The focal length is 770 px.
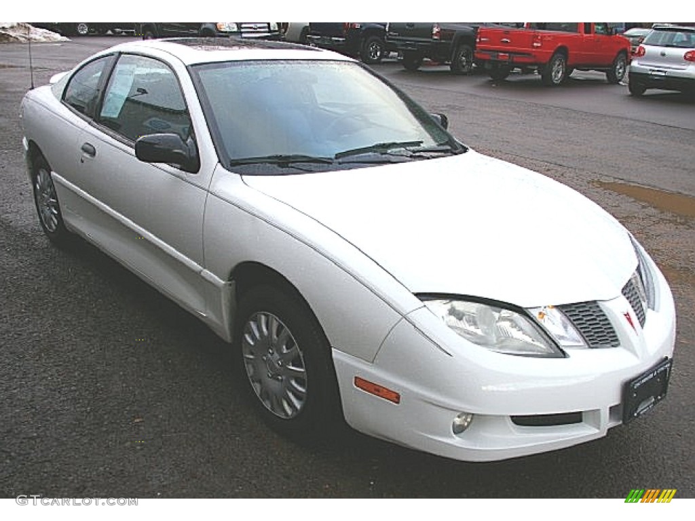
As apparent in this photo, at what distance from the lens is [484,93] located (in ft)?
51.1

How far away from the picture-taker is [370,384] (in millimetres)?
2781

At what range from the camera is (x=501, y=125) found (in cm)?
1164

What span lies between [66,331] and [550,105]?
11735 millimetres

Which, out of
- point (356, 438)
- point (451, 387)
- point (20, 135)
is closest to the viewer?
point (451, 387)

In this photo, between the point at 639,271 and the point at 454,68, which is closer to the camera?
the point at 639,271

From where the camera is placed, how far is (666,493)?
9.63 feet

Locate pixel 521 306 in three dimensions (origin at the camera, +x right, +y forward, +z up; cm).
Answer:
(61, 271, -16)

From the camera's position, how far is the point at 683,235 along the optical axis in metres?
6.34

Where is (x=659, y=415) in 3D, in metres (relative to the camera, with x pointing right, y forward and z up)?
(1.40, 3.47, -0.70)

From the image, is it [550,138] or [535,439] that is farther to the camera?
[550,138]

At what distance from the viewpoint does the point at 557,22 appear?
53.1 ft

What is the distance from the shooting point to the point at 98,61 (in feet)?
16.4

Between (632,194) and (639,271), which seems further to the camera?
(632,194)

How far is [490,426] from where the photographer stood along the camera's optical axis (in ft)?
8.76

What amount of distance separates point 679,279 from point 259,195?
10.9 feet

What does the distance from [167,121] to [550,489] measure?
2579 mm

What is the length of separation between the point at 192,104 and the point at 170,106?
27cm

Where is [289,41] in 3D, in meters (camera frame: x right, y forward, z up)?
(-1.57, 20.88, 5.94)

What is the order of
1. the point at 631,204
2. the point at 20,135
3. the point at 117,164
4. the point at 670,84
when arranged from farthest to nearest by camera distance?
the point at 670,84 → the point at 20,135 → the point at 631,204 → the point at 117,164

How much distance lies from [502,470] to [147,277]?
2128mm

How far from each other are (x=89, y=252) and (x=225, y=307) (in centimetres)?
235

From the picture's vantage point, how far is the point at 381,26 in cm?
1997
